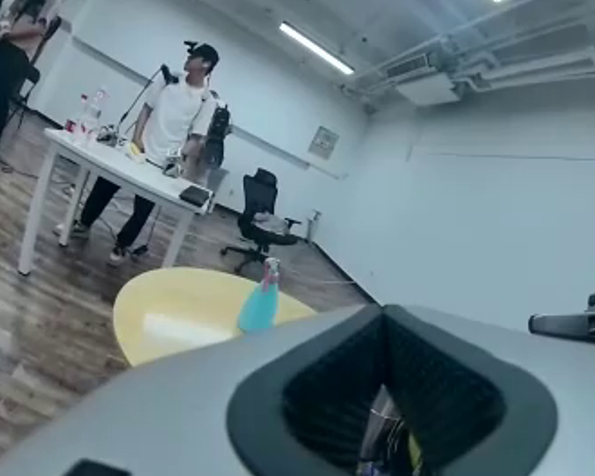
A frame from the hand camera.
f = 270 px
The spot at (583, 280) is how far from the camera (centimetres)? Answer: The depth is 153.9 centimetres.
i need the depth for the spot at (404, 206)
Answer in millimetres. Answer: Around 4017 millimetres.
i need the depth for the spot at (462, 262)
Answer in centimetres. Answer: 280.8 centimetres from the camera.
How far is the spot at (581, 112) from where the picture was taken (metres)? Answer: Roughly 1.598 metres from the viewpoint.
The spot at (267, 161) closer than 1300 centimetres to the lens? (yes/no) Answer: Yes.
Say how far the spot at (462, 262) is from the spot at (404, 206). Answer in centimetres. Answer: Just about 147.4 centimetres.
